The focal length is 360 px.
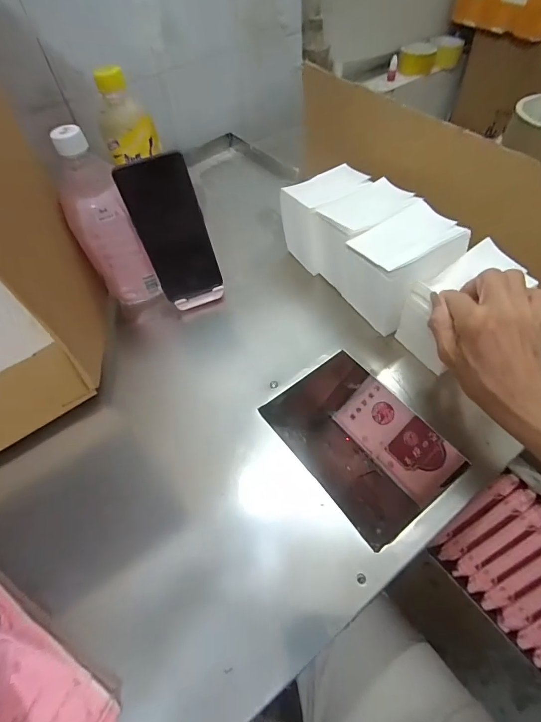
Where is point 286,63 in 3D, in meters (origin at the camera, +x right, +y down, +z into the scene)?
(0.031, -0.574, 0.689)

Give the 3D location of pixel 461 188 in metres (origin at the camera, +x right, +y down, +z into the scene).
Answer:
(0.211, -0.191, 0.396)

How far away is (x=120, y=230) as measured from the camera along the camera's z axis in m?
0.406

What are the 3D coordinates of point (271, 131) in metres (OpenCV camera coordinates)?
(0.002, -0.484, 0.752)

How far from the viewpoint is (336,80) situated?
1.429ft

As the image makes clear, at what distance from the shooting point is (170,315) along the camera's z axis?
49.3 cm

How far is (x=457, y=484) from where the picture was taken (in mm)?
325

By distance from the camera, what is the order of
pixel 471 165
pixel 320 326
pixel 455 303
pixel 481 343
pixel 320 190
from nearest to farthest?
pixel 481 343, pixel 455 303, pixel 471 165, pixel 320 190, pixel 320 326

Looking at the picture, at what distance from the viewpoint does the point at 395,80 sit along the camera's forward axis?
91.1 centimetres

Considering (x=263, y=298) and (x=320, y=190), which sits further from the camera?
(x=263, y=298)

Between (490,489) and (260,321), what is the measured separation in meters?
0.341

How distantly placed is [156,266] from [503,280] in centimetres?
36.0

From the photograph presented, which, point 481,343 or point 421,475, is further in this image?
point 421,475

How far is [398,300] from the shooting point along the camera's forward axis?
373 millimetres

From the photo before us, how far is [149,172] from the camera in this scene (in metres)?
0.374

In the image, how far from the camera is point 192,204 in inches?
16.00

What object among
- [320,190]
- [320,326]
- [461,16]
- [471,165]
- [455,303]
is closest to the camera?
[455,303]

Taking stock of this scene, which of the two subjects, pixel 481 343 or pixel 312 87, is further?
pixel 312 87

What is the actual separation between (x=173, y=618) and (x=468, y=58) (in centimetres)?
137.3

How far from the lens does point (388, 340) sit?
427mm

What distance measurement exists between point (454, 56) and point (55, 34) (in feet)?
3.204

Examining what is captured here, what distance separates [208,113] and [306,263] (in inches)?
16.24

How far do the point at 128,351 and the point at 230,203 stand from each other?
31.4cm
